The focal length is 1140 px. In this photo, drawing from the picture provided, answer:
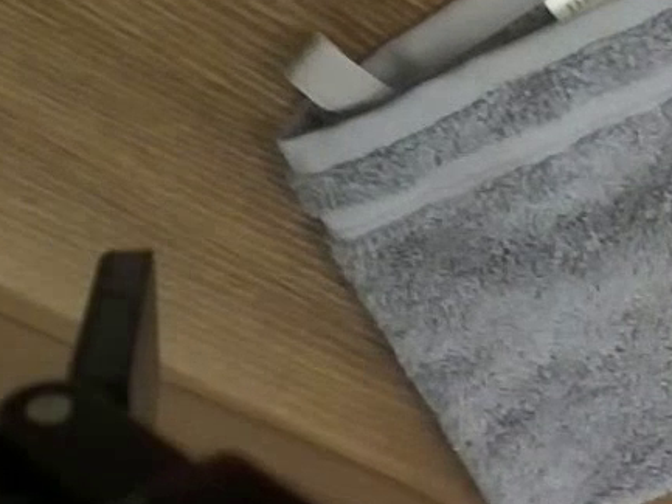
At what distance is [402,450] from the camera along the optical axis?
1.395 feet

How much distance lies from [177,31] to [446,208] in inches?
4.09

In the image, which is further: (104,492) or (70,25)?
(70,25)

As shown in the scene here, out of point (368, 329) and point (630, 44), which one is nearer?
point (630, 44)

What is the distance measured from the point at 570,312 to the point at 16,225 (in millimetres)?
191

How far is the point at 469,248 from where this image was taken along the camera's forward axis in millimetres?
381

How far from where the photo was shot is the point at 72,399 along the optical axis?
0.383 feet

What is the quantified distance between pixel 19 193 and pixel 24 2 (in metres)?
0.07

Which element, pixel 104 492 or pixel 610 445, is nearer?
pixel 104 492

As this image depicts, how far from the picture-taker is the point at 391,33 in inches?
13.95

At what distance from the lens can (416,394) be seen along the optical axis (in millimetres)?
417

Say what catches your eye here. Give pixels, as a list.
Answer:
- smooth lighter band (599, 112)

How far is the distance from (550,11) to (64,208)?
0.562ft

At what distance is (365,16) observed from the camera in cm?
35.2

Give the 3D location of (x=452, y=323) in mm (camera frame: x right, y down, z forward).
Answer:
(39, 24, 394)

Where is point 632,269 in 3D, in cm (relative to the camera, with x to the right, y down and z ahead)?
(9.8, 0.5, 38.6)

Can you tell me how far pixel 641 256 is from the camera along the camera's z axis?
38.3cm

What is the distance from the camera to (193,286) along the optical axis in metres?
0.39
